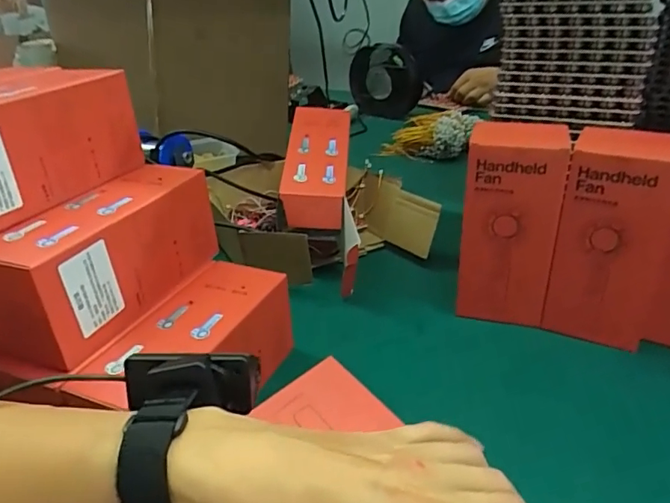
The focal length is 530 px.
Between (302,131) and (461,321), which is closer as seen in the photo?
(461,321)

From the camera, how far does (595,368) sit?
0.473 meters

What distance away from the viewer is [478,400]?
477 mm

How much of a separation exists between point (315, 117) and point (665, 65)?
1.377 ft

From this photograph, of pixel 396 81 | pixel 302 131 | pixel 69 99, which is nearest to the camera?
pixel 69 99

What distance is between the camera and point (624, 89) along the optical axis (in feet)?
1.592

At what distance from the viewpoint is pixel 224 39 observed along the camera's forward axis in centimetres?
127.0

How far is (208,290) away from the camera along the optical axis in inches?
18.09

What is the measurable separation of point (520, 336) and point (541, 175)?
16.0cm

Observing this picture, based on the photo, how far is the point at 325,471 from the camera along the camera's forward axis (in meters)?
0.228

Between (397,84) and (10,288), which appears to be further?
(397,84)

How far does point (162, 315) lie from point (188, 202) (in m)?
0.098

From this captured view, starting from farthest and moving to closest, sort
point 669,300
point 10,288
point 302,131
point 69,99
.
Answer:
point 302,131 > point 669,300 > point 69,99 > point 10,288

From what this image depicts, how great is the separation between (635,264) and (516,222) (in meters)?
0.103

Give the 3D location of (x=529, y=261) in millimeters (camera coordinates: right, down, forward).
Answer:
(178, 9, 488)

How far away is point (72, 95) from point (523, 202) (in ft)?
1.242

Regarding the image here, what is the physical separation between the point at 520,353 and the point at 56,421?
0.394 metres

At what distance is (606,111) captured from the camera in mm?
496

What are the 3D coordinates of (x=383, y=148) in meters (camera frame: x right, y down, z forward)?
(0.092, -0.195, 1.002)

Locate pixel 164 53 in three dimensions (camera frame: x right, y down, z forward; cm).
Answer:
(-46.2, -53.8, 144.2)

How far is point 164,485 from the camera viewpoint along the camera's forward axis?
0.227 meters

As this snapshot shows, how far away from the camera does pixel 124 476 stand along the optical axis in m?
0.225
